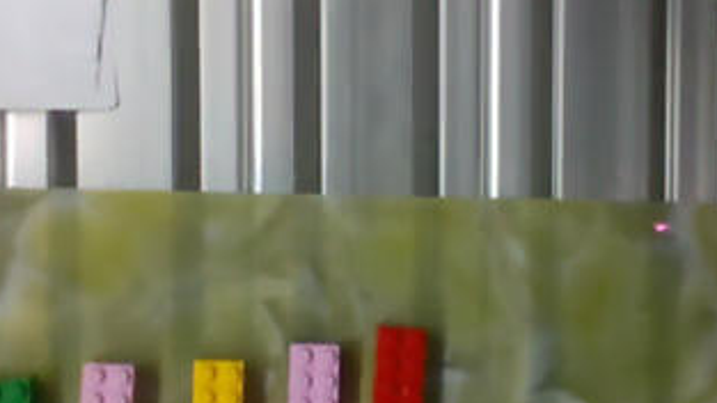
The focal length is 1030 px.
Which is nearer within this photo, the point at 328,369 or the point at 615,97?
the point at 328,369

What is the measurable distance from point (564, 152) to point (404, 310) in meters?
0.070

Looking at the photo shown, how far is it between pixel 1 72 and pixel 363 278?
4.91 inches

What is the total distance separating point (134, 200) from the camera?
31.1 centimetres

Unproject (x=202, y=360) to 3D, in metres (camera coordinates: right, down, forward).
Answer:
(-0.046, 0.047, 0.303)

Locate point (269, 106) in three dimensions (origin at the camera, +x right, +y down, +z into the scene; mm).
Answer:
(-27, -29, 318)

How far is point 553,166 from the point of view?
12.70 inches

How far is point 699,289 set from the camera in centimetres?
32.0

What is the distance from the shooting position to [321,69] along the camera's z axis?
321 mm

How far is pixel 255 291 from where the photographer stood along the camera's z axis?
1.020 ft

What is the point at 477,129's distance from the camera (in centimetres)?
32.2

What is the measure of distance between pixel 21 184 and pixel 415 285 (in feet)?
0.401

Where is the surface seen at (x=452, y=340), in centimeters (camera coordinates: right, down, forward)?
(2.9, 4.2, 31.3)

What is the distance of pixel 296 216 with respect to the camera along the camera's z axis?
0.315m

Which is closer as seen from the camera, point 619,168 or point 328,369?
point 328,369

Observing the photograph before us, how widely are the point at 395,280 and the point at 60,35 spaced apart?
0.125m

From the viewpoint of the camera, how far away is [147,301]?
1.012 feet

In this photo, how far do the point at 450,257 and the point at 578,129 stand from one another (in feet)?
0.187

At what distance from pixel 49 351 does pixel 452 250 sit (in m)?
0.125

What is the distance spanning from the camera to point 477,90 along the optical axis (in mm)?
324
